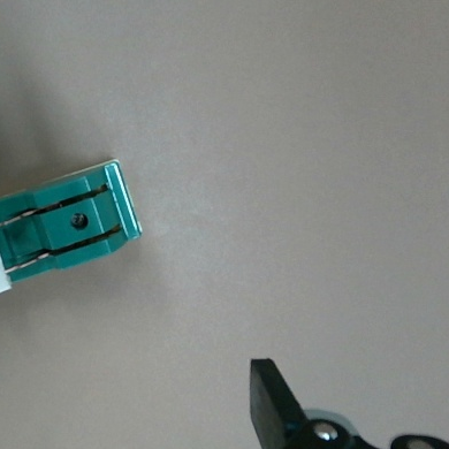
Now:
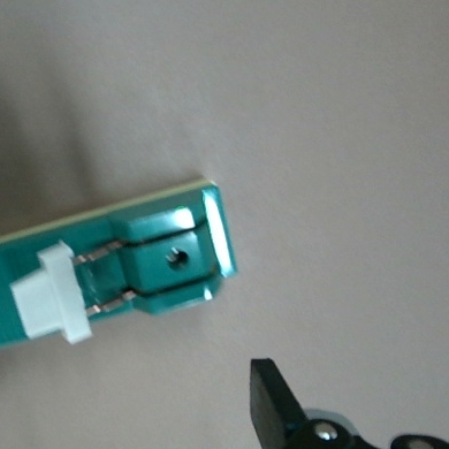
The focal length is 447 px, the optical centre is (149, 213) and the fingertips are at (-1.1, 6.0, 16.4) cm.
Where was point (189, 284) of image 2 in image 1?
[91, 242]
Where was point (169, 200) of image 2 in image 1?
[76, 175]
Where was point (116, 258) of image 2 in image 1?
[32, 225]
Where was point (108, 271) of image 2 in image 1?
[26, 236]
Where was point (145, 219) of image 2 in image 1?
[49, 189]
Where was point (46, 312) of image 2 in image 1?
out of view
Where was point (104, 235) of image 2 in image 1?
[21, 207]
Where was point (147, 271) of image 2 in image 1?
[54, 232]
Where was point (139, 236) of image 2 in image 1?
[45, 204]
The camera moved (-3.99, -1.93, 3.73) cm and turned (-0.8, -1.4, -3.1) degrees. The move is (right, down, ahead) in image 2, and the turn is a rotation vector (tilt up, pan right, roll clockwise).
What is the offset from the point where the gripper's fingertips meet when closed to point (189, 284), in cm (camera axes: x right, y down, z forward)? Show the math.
Match in image 1: (91, 242)
Lens distortion: small
Corrected for the turn = (91, 242) rotated by (0.8, 1.4, 3.1) degrees = (101, 233)
Disparity in x = 101 − 189 = -88 px
Pixels from centre = 101 − 149 = -48 px
Depth = (focal length × move right − pixels from centre × move ahead) ÷ disparity = (447 × (-3.99) − (-48) × 3.73) ÷ (-88) = (-1783.53 − (-179.04)) ÷ (-88) = -1604.49 ÷ (-88) = 18.2 cm
Right of the camera = (x − centre x) × depth ÷ focal length = (189 − 149) × 18.2 ÷ 447 = 1.6 cm
Down from the camera = (y − centre y) × depth ÷ focal length = (284 − 213) × 18.2 ÷ 447 = 2.9 cm
Offset = (right, down, depth) − fingertips = (1.6, 2.9, 18.2) − (-1.1, 6.0, 16.4) = (2.7, -3.1, 1.8) cm
If I closed now, would that point be between the fingertips? no
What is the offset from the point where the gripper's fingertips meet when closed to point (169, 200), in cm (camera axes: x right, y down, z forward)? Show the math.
Match in image 1: (76, 175)
Lens distortion: small
Corrected for the turn = (76, 175) rotated by (0.8, 1.4, 3.1) degrees = (89, 165)
Disparity in x = 89 − 169 = -80 px
Pixels from centre = 89 − 149 = -60 px
Depth = (focal length × move right − pixels from centre × move ahead) ÷ disparity = (447 × (-3.99) − (-60) × 3.73) ÷ (-80) = (-1783.53 − (-223.8)) ÷ (-80) = -1559.73 ÷ (-80) = 19.5 cm
Right of the camera = (x − centre x) × depth ÷ focal length = (169 − 149) × 19.5 ÷ 447 = 0.9 cm
Down from the camera = (y − centre y) × depth ÷ focal length = (200 − 213) × 19.5 ÷ 447 = -0.6 cm
Offset = (right, down, depth) − fingertips = (0.9, -0.6, 19.5) − (-1.1, 6.0, 16.4) = (2.0, -6.6, 3.1) cm
If I closed now, would that point be between the fingertips? no
